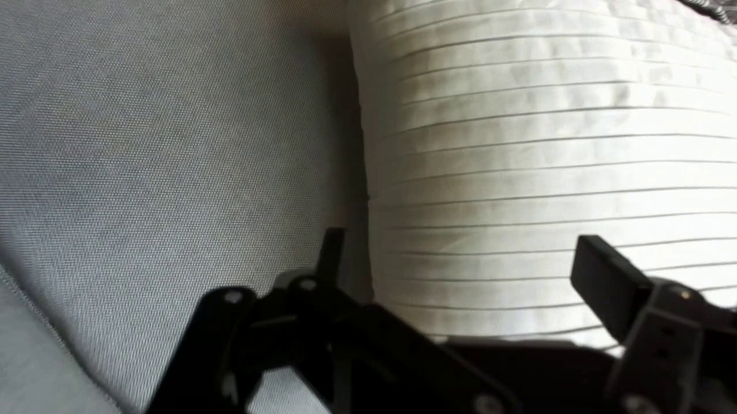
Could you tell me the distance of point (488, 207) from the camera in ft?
0.65

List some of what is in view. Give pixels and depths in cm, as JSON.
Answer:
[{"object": "white pillow", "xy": [549, 143], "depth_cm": 20.6}]

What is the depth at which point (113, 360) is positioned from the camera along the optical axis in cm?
21.6

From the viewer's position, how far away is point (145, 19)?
0.25 meters

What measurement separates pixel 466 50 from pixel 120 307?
21.9cm

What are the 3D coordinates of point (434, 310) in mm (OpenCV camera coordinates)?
(30, 48, 195)

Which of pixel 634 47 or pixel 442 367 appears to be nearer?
pixel 442 367

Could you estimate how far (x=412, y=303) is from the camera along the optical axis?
200 millimetres

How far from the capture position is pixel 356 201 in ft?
0.91

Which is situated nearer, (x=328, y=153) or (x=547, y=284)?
(x=547, y=284)

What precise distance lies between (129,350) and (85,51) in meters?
0.17

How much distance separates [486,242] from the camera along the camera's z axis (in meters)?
0.20

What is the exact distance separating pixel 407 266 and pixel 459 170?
52 millimetres

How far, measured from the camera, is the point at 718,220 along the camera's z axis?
22.0 centimetres

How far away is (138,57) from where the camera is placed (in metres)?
0.25

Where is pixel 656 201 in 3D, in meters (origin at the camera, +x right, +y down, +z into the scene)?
(0.142, -0.003, 0.209)

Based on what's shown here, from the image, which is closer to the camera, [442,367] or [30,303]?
[442,367]

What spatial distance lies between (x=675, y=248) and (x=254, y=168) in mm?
229
